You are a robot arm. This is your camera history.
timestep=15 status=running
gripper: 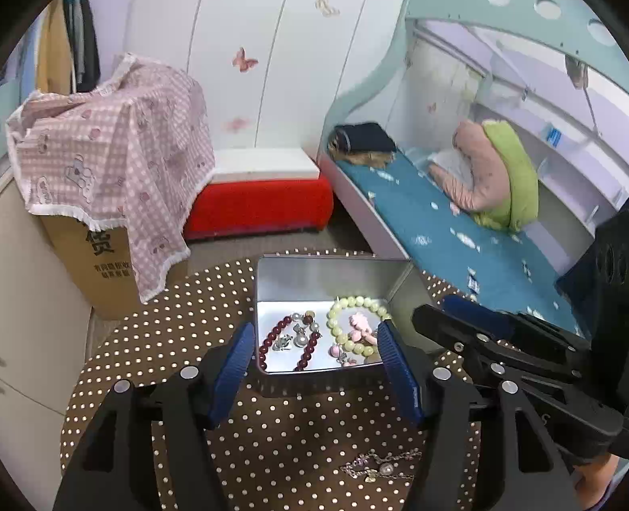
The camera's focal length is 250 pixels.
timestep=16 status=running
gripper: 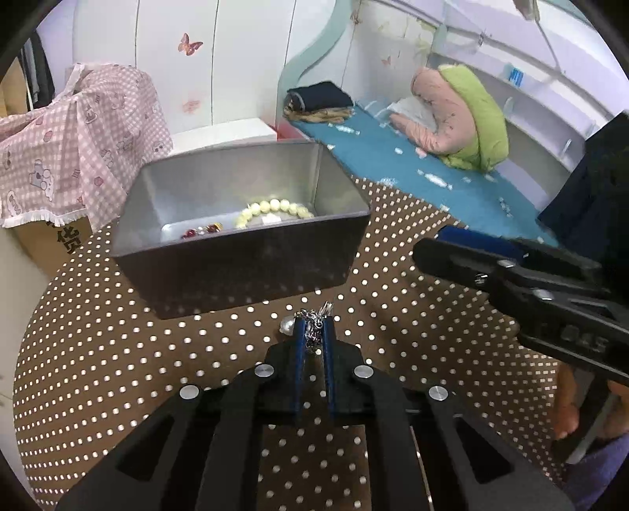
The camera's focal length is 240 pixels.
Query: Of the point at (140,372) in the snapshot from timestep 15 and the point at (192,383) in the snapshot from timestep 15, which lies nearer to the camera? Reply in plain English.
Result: Closer: the point at (192,383) in the snapshot from timestep 15
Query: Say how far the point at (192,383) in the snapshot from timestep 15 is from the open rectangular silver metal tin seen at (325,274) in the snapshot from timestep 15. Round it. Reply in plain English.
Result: Looks like 16 centimeters.
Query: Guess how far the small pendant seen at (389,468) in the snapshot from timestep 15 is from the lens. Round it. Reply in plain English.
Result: Approximately 14 centimeters.
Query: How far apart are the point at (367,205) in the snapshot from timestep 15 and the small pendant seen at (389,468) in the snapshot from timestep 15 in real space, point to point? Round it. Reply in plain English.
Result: My estimate is 98 centimeters.
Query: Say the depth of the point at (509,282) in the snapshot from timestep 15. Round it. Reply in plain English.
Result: It's 81 centimeters away.
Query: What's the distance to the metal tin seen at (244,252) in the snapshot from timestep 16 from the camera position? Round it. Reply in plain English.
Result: Estimated at 11 centimeters.
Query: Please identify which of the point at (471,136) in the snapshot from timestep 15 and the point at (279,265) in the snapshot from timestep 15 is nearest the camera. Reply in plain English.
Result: The point at (279,265) in the snapshot from timestep 15, by the look of it.
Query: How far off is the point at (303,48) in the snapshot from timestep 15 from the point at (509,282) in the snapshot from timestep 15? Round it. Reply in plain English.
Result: ~146 centimeters
